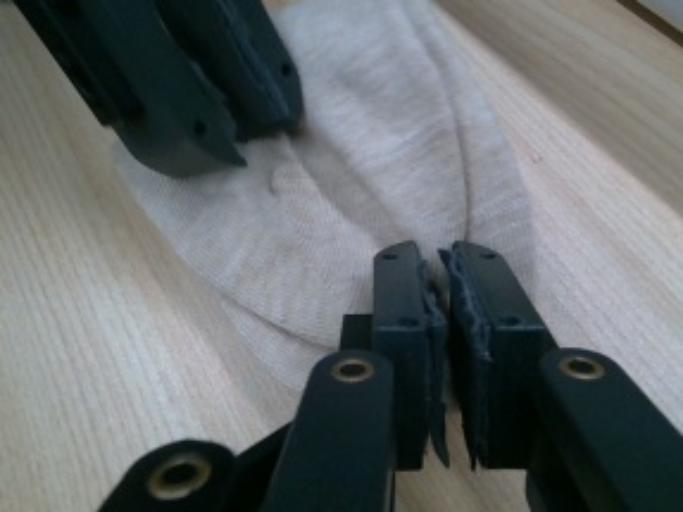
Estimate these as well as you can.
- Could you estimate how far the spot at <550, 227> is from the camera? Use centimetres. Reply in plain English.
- The estimated depth of the spot at <550, 227> from the camera is 12.4 cm.
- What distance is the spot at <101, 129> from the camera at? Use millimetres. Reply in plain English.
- The camera sees the spot at <101, 129> at a depth of 158 mm.
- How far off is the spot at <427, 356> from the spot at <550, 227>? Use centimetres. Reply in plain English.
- Measured point to point, the spot at <550, 227> and the spot at <427, 356> are 7.3 cm apart.
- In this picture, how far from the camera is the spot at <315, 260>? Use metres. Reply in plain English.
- The estimated depth of the spot at <315, 260> from the camera is 0.108 m.
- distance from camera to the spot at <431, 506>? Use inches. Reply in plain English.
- The camera is separated from the spot at <431, 506> by 4.0 in.
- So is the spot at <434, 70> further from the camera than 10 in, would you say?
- No.
